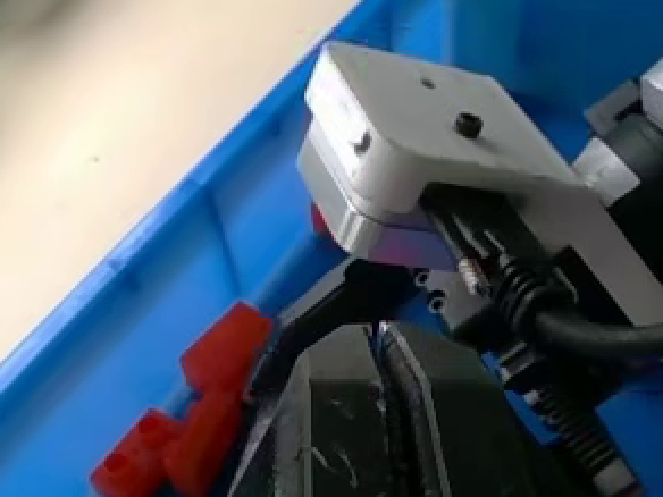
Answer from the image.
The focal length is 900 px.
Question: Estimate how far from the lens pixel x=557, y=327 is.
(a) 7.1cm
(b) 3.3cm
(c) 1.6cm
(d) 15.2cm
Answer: d

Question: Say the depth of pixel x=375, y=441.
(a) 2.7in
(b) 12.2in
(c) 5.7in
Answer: a

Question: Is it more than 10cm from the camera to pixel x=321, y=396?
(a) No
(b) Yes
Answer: a

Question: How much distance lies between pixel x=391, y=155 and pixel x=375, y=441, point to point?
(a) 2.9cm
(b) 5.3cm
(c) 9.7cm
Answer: c

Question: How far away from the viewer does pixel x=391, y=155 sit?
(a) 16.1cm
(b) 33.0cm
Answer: a

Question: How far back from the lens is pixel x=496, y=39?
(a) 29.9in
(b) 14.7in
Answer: b

